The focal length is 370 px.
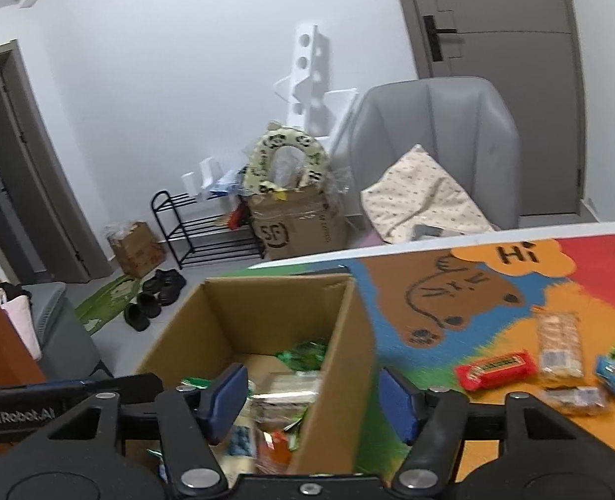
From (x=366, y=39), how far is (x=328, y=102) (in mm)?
377

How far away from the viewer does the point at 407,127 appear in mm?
958

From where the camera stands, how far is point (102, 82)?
6.276ft

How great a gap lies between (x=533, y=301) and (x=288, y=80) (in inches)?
63.20

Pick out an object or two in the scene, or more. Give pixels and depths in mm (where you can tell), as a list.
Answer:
- red bar [497,370]: 261 mm
- small clear packet [574,398]
- clear cracker pack [559,345]

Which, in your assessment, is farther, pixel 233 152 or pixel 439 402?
pixel 233 152

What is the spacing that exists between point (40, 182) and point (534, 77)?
10.394 feet

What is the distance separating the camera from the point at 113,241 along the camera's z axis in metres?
2.31

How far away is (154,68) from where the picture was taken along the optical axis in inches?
71.43

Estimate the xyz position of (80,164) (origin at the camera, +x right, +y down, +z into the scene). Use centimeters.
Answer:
(-164.0, -65.6, 228.1)

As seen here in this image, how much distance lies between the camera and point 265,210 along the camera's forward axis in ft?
5.86

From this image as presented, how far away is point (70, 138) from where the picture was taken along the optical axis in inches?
85.93

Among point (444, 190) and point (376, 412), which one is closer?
point (376, 412)

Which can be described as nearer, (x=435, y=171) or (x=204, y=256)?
(x=435, y=171)

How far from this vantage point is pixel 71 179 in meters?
2.24

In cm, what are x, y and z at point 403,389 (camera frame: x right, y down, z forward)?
(2.9, 4.2, 10.3)

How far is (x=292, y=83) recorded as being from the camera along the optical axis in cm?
162.6

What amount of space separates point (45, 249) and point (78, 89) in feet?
4.54
